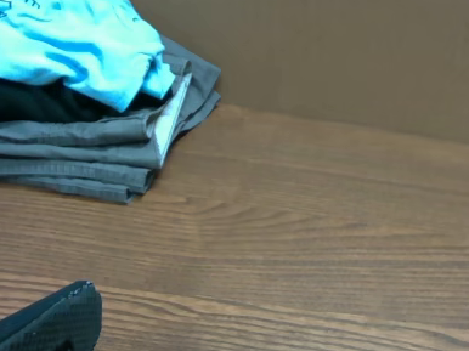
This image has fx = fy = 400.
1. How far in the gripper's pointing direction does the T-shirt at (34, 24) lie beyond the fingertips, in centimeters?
33.2
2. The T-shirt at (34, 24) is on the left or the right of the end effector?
left
